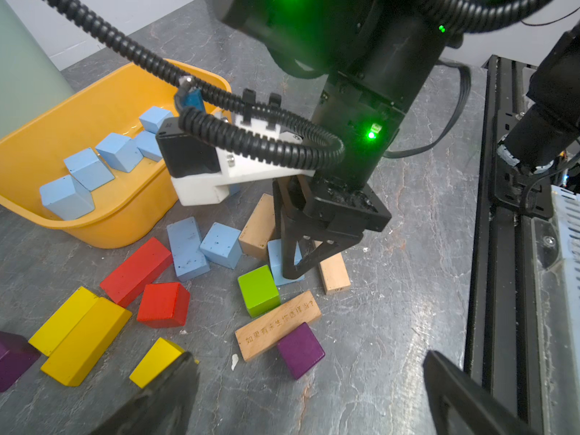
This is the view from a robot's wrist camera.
The distance between the lens and the surface at [330, 220] is 15.1 centimetres.
Taking depth into account, the surface at [256, 407] and the surface at [102, 376] are 13.1 centimetres apart.
Of the two, the surface at [256, 407] and the surface at [296, 127], the farther is the surface at [256, 407].
The surface at [102, 376] sits 21.5 centimetres from the camera.
